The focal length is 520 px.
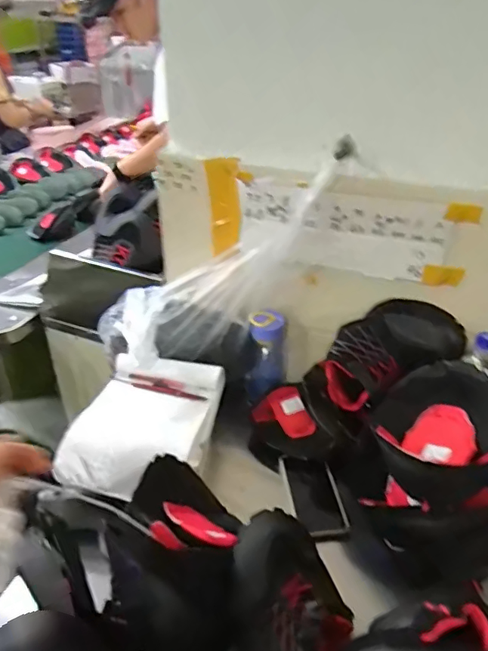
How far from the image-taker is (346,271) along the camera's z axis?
880 millimetres

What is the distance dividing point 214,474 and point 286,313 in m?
0.350

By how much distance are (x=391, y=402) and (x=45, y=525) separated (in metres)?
0.519

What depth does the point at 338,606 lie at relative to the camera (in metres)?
0.639

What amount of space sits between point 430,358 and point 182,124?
60.4 cm

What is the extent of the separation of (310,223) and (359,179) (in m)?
0.111

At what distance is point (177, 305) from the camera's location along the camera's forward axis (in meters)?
0.934

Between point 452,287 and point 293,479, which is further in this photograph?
point 293,479

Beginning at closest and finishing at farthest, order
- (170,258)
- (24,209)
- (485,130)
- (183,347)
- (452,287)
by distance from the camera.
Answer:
(485,130) < (452,287) < (183,347) < (170,258) < (24,209)

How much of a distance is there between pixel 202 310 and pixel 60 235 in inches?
44.69

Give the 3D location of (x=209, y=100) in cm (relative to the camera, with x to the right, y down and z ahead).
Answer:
(-5.9, -38.5, 88.3)

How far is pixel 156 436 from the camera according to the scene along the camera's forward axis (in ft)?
2.680

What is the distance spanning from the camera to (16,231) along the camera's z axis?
2.014m

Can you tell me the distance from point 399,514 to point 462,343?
0.299 metres

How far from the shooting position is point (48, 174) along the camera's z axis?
97.27 inches

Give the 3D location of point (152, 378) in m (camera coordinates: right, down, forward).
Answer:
(-0.161, 0.094, 0.915)

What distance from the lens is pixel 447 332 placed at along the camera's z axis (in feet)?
2.737

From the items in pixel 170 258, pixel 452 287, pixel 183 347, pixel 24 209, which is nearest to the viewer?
pixel 452 287

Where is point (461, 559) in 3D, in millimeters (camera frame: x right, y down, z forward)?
(290, 312, 687)

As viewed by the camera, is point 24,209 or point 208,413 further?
point 24,209

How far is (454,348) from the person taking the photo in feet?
2.740

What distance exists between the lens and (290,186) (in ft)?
2.779
